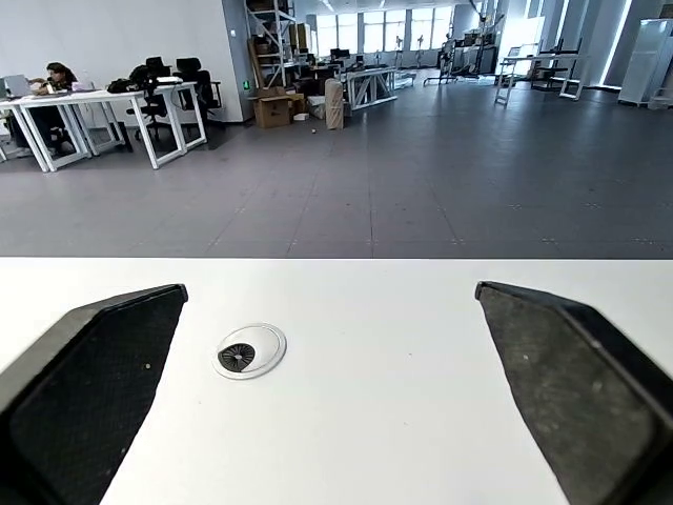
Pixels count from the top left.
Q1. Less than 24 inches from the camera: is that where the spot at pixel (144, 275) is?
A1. Yes

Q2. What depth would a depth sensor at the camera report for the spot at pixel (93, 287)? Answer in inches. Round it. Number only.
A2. 13

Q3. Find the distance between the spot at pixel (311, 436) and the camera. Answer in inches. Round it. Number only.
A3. 8

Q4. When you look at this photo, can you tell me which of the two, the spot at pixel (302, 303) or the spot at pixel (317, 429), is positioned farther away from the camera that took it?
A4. spot at pixel (302, 303)

